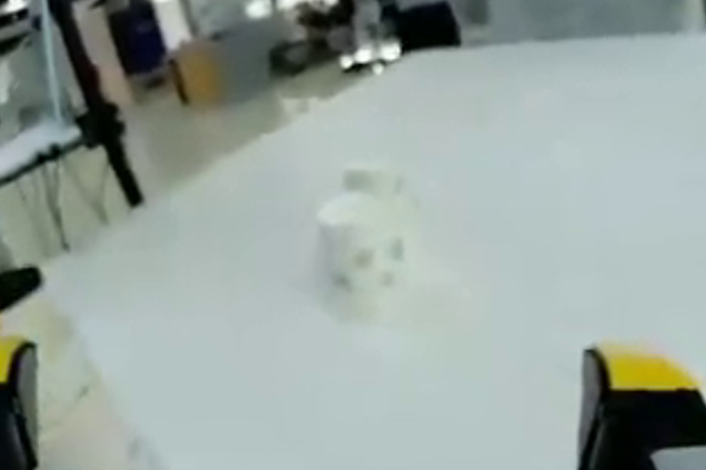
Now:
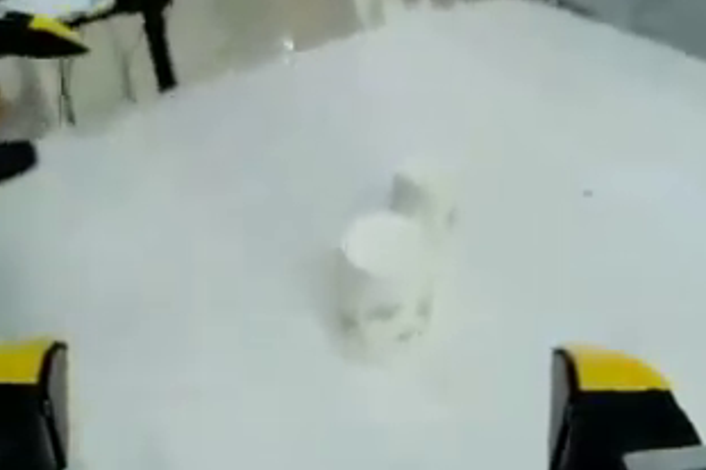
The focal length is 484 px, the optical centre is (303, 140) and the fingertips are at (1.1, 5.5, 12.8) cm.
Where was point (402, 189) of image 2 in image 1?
[356, 177]
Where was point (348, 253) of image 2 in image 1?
[325, 221]
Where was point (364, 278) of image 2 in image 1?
[344, 235]
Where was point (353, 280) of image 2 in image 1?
[337, 242]
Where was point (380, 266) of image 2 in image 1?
[352, 222]
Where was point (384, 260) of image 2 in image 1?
[354, 219]
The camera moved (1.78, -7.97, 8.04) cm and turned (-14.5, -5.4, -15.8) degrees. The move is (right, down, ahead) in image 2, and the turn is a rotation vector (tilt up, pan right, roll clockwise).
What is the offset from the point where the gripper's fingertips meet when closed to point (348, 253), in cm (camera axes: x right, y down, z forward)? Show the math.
In image 1: (325, 221)
Lens distortion: small
With the camera's turn undone = (325, 221) rotated by (14.5, 5.4, 15.8) degrees = (364, 108)
Parallax in y = 108 - 253 = -145 px
Pixels from centre = 108 - 140 = -32 px
Depth = (focal length * move down - pixels from centre * move ahead) / parallax = (484 * (-7.97) - (-32) * 8.04) / (-145) = (-3857.48 - (-257.28)) / (-145) = -3600.2 / (-145) = 24.8 cm
Right of the camera = (x - centre x) * depth / focal length = (348 - 303) * 24.8 / 484 = 2.3 cm
Down from the camera = (y - centre y) * depth / focal length = (253 - 140) * 24.8 / 484 = 5.8 cm
From the fingertips = (right, down, depth) - fingertips = (2.3, 5.8, 24.8) - (1.1, 5.5, 12.8) = (1.2, 0.3, 12.0) cm
Between the fingers? no
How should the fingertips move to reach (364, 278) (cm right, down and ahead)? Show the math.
In image 1: (344, 235)
Lens distortion: small
With the camera's turn undone = (344, 235) rotated by (14.5, 5.4, 15.8) degrees = (378, 127)
Parallax in y = 127 - 278 = -151 px
Pixels from centre = 127 - 140 = -13 px
Depth = (focal length * move down - pixels from centre * move ahead) / parallax = (484 * (-7.97) - (-13) * 8.04) / (-151) = (-3857.48 - (-104.52)) / (-151) = -3752.96 / (-151) = 24.9 cm
Right of the camera: about 3.2 cm
Down from the camera: about 7.3 cm
From the fingertips = (right, down, depth) - fingertips = (3.2, 7.3, 24.9) - (1.1, 5.5, 12.8) = (2.1, 1.8, 12.1) cm
Between the fingers? no
